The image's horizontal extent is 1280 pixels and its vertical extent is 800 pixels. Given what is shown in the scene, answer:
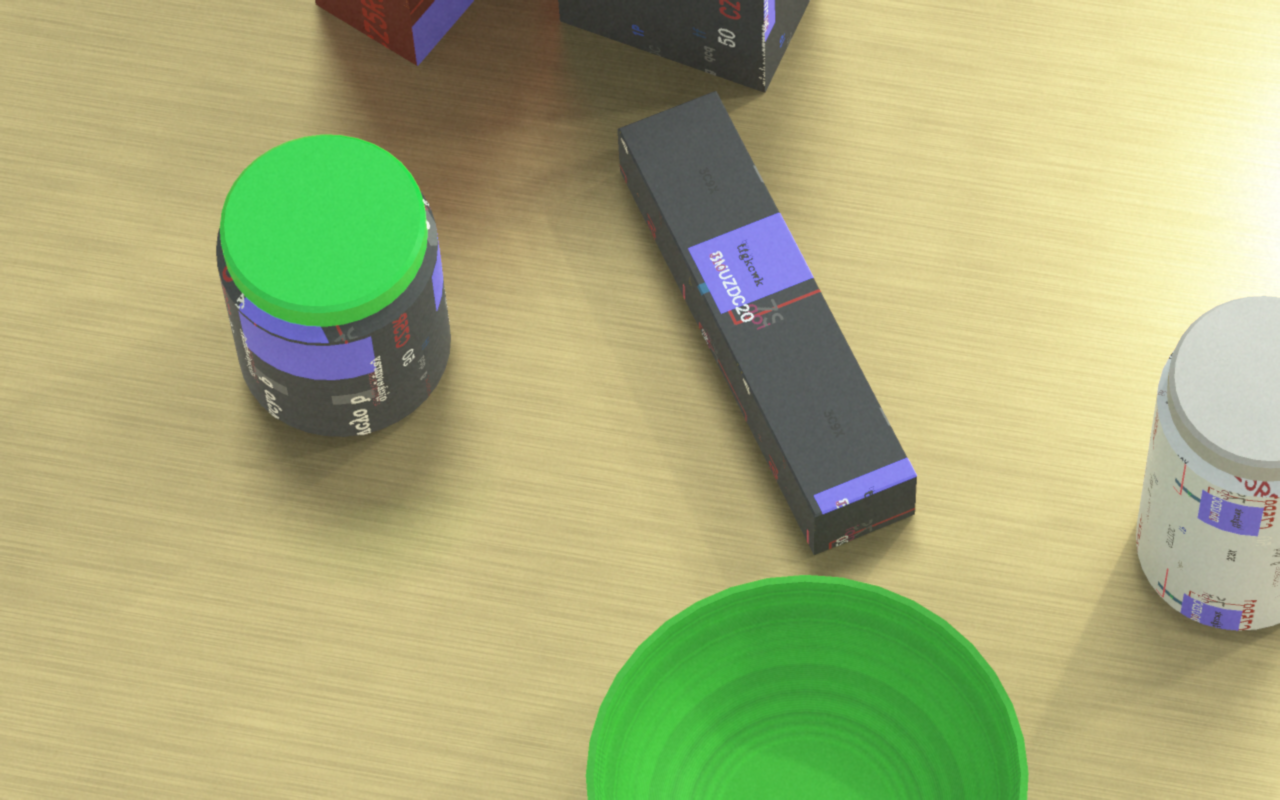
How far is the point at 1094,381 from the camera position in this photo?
187.8 centimetres

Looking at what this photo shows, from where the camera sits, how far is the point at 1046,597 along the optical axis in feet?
6.012

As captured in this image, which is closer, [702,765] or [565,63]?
[702,765]

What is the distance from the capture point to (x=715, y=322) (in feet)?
6.088

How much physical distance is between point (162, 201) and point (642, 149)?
0.685 ft

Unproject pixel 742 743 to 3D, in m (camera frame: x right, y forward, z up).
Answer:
(0.041, 1.801, -0.136)

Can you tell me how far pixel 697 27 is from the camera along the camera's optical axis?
6.311ft

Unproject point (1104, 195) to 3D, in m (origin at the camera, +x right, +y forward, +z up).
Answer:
(0.197, 1.919, 0.087)

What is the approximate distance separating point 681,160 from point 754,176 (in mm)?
31

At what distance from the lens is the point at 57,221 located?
6.326ft

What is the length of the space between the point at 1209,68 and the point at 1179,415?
11.18 inches

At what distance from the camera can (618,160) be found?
76.16 inches

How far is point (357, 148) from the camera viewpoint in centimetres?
181.6

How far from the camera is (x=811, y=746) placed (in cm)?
180.1

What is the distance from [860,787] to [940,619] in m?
0.076

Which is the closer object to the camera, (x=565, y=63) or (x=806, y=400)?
(x=806, y=400)
